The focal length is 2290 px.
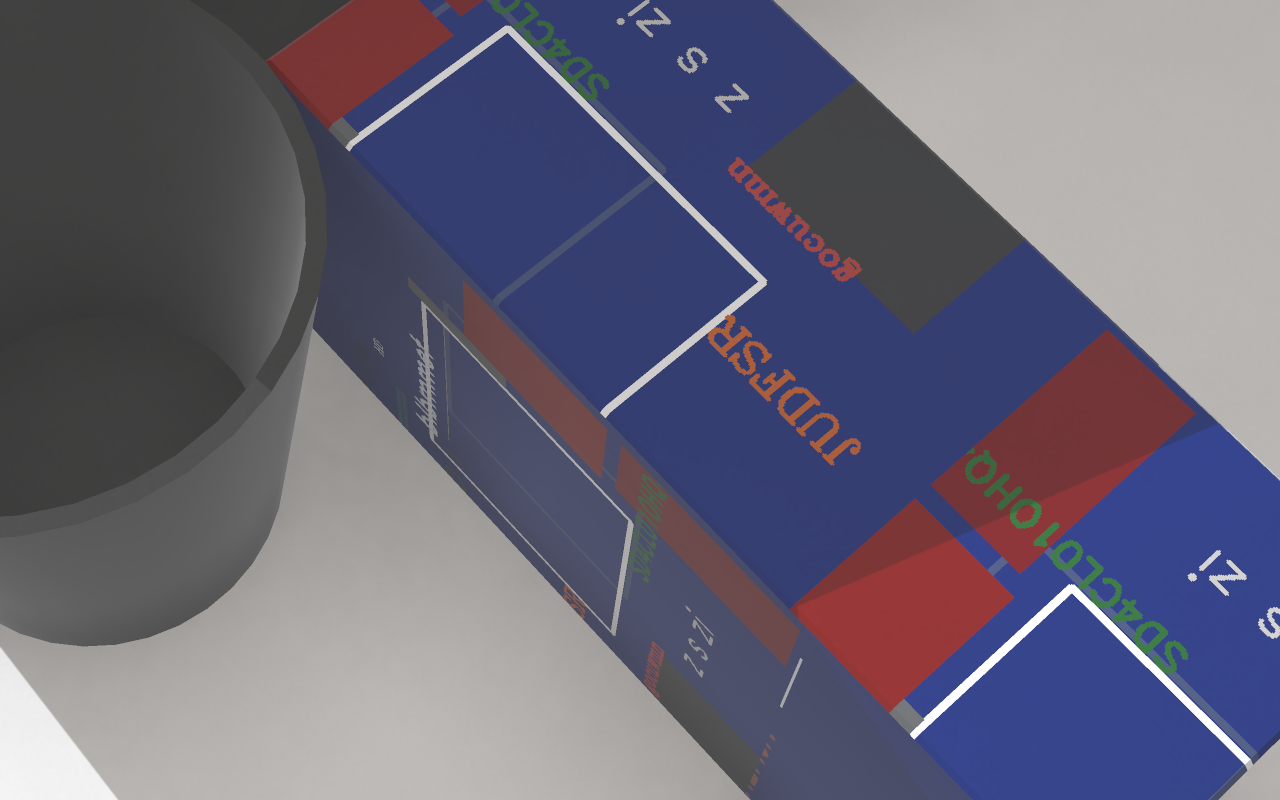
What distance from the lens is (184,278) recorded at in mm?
399

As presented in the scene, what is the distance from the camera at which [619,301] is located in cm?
32.4

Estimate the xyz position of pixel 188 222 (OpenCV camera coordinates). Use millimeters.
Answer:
(-75, -30, 383)

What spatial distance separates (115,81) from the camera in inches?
14.08

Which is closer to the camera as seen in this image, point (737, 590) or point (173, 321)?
point (737, 590)

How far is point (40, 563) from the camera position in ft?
1.060

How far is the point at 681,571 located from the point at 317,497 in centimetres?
9.6

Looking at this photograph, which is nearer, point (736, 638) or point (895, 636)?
point (895, 636)

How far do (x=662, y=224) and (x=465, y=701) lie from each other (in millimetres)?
107

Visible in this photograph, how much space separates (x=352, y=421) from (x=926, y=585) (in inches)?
5.49

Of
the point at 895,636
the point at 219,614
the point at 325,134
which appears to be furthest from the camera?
the point at 219,614

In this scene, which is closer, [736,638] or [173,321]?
[736,638]

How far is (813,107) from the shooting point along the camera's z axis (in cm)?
33.9

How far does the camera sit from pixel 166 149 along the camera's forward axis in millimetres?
368

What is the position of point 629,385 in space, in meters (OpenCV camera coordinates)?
(-0.001, -0.002, 0.319)

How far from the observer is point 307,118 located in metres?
0.338

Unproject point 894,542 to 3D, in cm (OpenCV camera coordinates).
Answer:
(3.5, 1.9, 31.2)

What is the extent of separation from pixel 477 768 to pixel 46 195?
0.396 feet

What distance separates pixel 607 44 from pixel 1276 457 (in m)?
0.160

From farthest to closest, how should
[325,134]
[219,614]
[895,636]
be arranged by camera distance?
[219,614]
[325,134]
[895,636]

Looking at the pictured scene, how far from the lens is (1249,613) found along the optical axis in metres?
0.312

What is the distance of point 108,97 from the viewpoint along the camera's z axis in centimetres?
36.2

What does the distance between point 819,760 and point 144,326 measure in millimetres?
152
